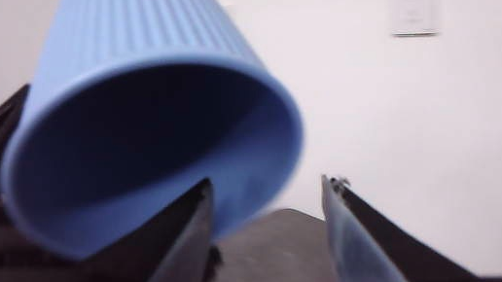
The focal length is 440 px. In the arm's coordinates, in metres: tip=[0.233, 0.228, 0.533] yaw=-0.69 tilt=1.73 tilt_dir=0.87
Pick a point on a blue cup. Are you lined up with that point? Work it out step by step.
Blue cup: pixel (151, 47)
Going straight down, the gripper lands at: (278, 209)
Error right in the picture ≈ -0.025 m
Error up in the picture ≈ -0.013 m, after correcting for the viewing angle (in raw pixels, the point is above the landing spot)
Picture right, in the arm's axes = (cos(yaw), sin(yaw)) = (cos(-0.69), sin(-0.69)) = (0.771, -0.637)
Picture up, in the arm's axes = (-sin(yaw), cos(yaw)) = (0.637, 0.771)
Move = error right · picture right + error up · picture up = -0.025 · (0.771, -0.637) + (-0.013) · (0.637, 0.771) = (-0.028, 0.006) m
New position = tip + move = (0.233, 0.228) + (-0.028, 0.006) = (0.205, 0.234) m
Length of the move = √((-0.028)² + 0.006²) = 0.029 m
Lined up (within 0.02 m)? 0.029 ≥ 0.02, so no
